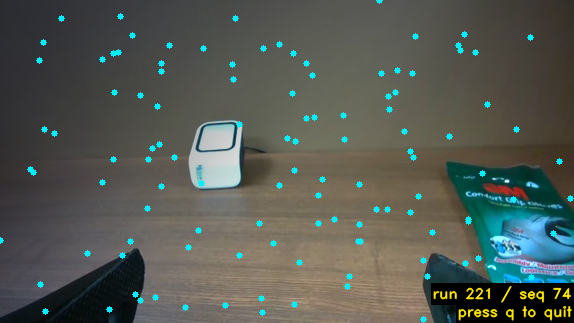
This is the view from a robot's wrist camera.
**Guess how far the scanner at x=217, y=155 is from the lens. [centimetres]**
50.3 cm

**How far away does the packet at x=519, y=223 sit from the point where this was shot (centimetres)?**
36.7 cm

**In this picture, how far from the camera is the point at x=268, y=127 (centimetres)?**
62.1 cm

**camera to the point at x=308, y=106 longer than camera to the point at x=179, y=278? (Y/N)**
Y

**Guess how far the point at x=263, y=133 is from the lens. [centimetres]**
62.7 cm

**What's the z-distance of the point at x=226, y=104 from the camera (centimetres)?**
60.5 cm

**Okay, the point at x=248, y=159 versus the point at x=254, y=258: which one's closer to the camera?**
the point at x=254, y=258

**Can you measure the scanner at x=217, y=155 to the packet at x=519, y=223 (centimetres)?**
44.7 cm

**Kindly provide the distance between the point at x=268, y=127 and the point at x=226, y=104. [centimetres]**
10.1 cm

